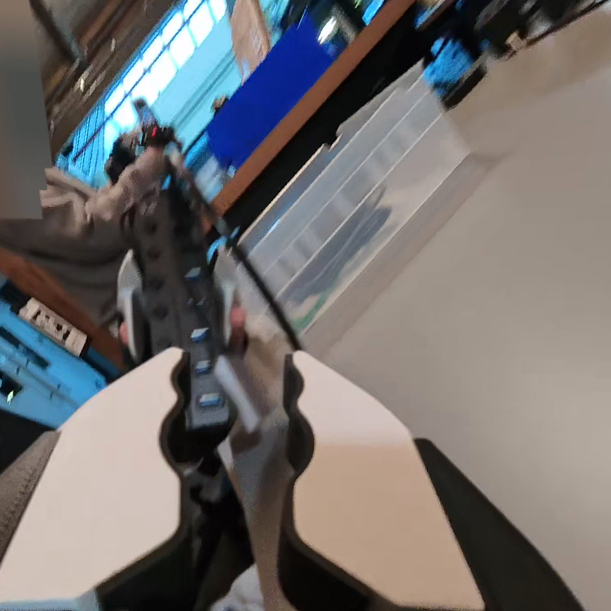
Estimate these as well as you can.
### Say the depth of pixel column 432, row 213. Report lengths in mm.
~491mm

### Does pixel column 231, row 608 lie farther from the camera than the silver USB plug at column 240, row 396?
no

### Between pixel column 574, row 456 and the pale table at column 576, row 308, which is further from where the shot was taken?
the pale table at column 576, row 308

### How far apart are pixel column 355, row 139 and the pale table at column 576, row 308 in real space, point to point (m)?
~0.302m

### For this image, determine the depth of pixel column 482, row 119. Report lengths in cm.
~60.4cm

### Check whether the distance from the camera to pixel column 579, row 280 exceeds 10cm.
yes

